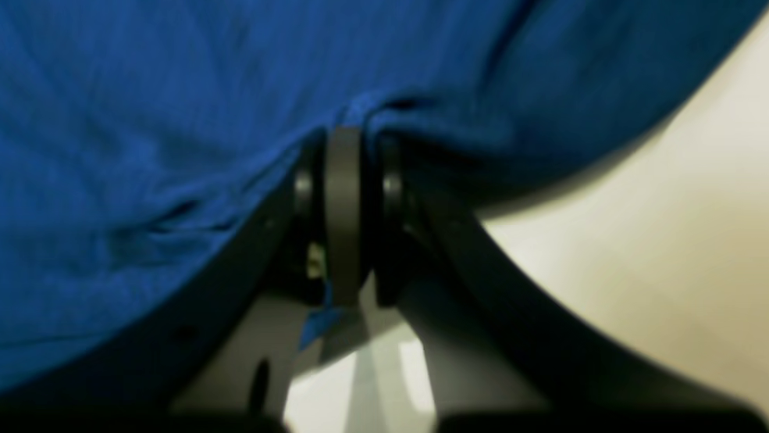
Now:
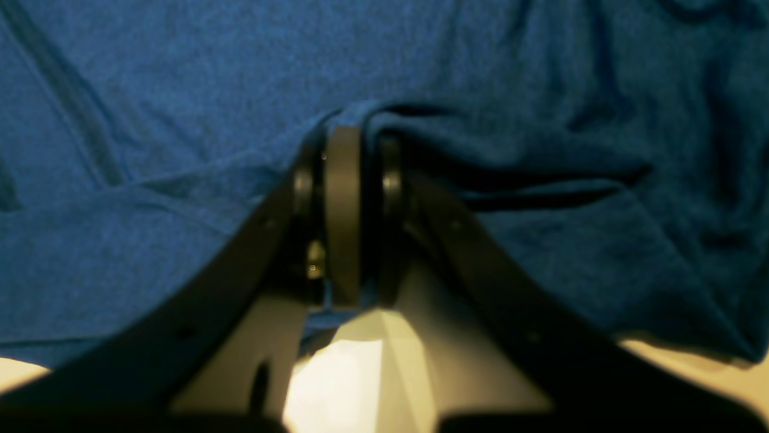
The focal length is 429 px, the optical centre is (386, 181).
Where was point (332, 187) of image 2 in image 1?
on the gripper
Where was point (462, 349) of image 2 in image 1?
on the gripper
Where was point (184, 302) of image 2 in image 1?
on the gripper
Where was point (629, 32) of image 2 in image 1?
out of view
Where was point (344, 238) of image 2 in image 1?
on the gripper
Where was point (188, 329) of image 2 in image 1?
on the gripper
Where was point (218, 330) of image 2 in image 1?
on the gripper
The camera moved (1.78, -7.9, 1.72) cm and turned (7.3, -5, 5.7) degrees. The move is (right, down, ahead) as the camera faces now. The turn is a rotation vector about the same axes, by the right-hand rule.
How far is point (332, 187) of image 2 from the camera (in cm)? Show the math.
In image 1: it moves with the camera, so can't triangulate
Depth ≈ 9.2 cm
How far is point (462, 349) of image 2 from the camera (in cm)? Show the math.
In image 1: it moves with the camera, so can't triangulate
Depth ≈ 7.0 cm
